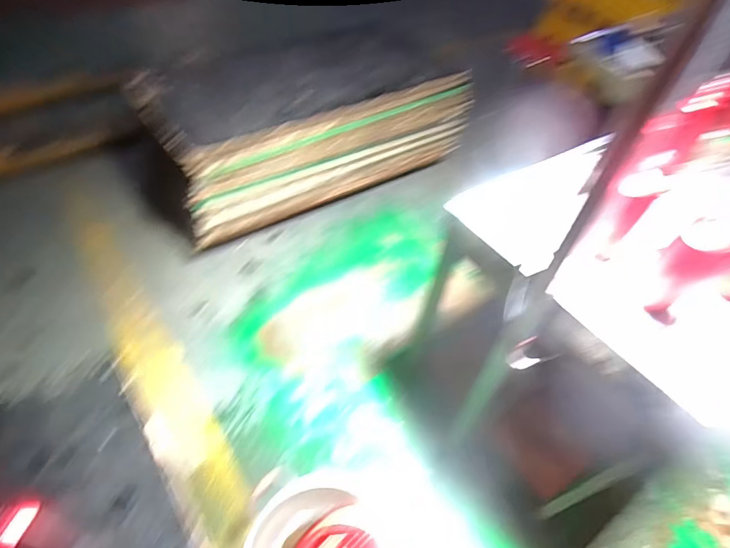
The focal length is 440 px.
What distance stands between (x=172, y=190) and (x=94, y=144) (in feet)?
1.853

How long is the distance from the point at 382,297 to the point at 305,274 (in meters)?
0.315

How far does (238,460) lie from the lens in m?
1.187

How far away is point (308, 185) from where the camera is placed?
166.7cm

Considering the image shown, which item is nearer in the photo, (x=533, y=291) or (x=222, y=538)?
(x=533, y=291)

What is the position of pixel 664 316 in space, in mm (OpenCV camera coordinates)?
(513, 73, 743)

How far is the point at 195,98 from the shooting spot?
1434 millimetres

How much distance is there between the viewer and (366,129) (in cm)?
166.5

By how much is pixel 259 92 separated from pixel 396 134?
0.548 m

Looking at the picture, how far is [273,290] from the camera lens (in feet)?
5.343

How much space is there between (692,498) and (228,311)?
5.001 ft

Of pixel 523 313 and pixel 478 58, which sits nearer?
pixel 523 313

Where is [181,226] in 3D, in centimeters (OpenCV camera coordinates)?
(-72.7, -18.9, 173.4)

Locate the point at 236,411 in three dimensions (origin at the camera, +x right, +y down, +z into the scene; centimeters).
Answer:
(-37.5, 40.4, 127.9)

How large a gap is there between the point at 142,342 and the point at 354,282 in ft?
2.472

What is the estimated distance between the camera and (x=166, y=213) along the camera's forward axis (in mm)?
1699

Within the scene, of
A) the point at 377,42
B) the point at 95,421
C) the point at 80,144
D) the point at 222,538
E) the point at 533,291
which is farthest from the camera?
the point at 80,144

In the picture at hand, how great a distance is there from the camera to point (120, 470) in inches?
33.61

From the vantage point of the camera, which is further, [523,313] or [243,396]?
[243,396]

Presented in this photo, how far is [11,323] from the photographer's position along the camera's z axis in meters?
1.423

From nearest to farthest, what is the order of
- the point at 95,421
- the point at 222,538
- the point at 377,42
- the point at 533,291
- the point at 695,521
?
the point at 533,291 < the point at 95,421 < the point at 222,538 < the point at 695,521 < the point at 377,42

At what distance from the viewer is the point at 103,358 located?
1.015 meters

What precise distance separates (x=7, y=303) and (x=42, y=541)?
1.048 metres
